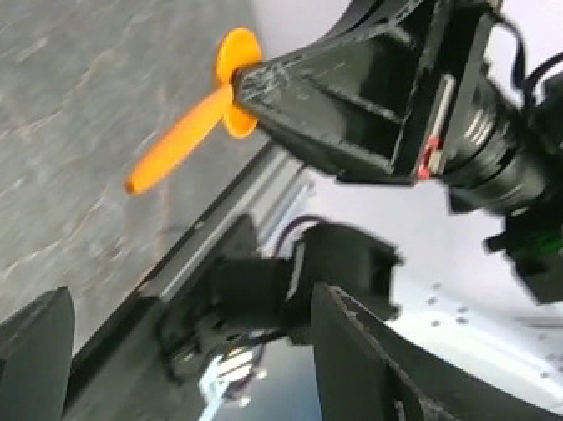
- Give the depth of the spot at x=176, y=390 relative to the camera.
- 49.5 centimetres
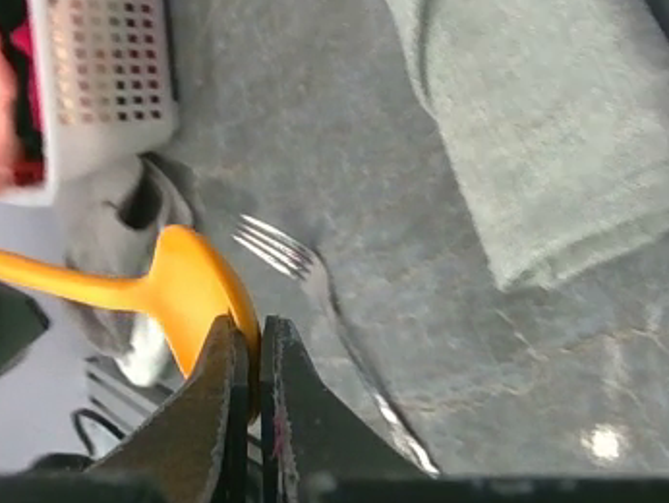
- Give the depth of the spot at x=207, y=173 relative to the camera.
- 51.5 centimetres
